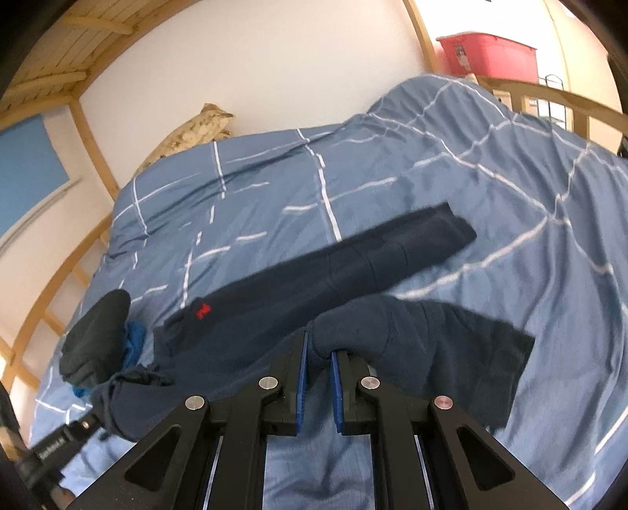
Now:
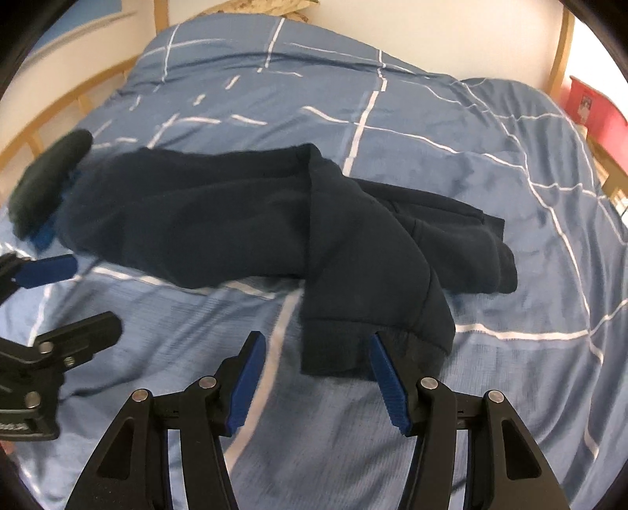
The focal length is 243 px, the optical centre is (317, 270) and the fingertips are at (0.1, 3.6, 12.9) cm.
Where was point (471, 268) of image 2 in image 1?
[442, 245]
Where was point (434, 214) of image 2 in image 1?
[404, 228]
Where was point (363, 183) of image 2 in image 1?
[353, 237]
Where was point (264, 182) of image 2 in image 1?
[307, 277]
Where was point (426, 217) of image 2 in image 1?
[400, 232]
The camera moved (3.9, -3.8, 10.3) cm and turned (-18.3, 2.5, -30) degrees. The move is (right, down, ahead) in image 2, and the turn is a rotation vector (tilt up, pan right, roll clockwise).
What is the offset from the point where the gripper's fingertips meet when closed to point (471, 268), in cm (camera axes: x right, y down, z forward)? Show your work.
In image 1: (442, 245)
Lens distortion: too large to triangulate
Depth ~ 16.4 cm
Right of the camera ~ 12.2 cm
Down from the camera ~ -0.1 cm
Offset = (right, down, depth) - fingertips = (12.2, -0.1, 16.4) - (0.1, 3.6, 12.9) = (12.1, -3.7, 3.5) cm
Is that point where the fingertips would close? no
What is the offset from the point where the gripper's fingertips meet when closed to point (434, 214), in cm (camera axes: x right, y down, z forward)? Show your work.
In image 1: (404, 228)
Lens distortion: too large to triangulate
Depth ~ 20.0 cm
Right of the camera ~ 10.8 cm
Down from the camera ~ -5.2 cm
Offset = (right, down, depth) - fingertips = (10.8, -5.2, 20.0) - (0.1, 3.6, 12.9) = (10.7, -8.8, 7.1) cm
Is that point where the fingertips would close? no
